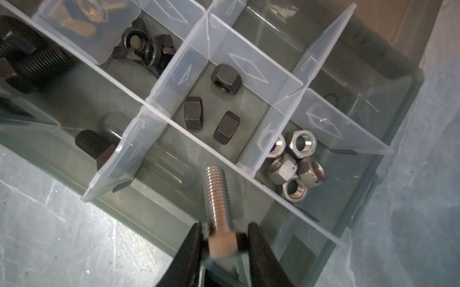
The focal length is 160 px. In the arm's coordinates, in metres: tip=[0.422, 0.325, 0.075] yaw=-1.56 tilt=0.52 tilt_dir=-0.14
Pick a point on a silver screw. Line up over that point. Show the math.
Silver screw: pixel (219, 199)
Spot straight below the gripper: (223, 231)
Error right in the picture ≈ -0.002 m
Error up in the picture ≈ 0.018 m
Picture right, in the arm's axes = (cos(yaw), sin(yaw)) = (cos(-1.56), sin(-1.56)) = (0.011, -1.000)
Picture up, in the arm's axes = (-sin(yaw), cos(yaw)) = (1.000, 0.011)
Move = error right × picture right + error up × picture up = -0.002 × (0.011, -1.000) + 0.018 × (1.000, 0.011) = (0.018, 0.002) m
New position = tip + move = (0.422, 0.325) + (0.018, 0.002) = (0.440, 0.327) m
Distance to move = √(0.018² + 0.002²) = 0.018 m
Lined up before the move (within 0.02 m)? 0.018 < 0.02, so yes
